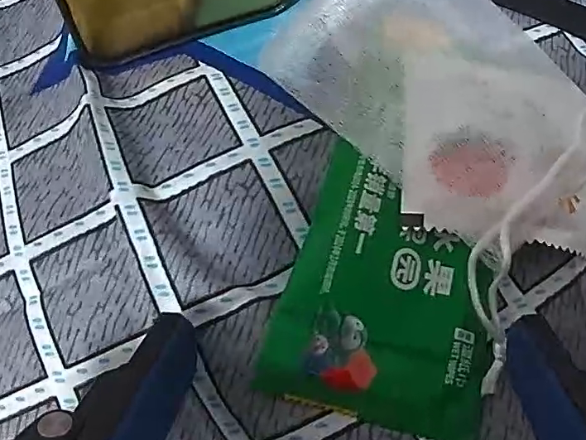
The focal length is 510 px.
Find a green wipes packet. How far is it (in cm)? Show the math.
Position in the image: (375, 332)
Opposite edges: (295, 264), (474, 316)
Apparent span = √((474 - 295)² + (316 - 264)²) = 186 px
Real span ≈ 4.7 cm
Depth = focal length × real span / apparent span = 510 × 4.7 / 186 = 12.9 cm
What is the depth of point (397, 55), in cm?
16.1
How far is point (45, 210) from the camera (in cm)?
13.2
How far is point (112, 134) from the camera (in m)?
0.142
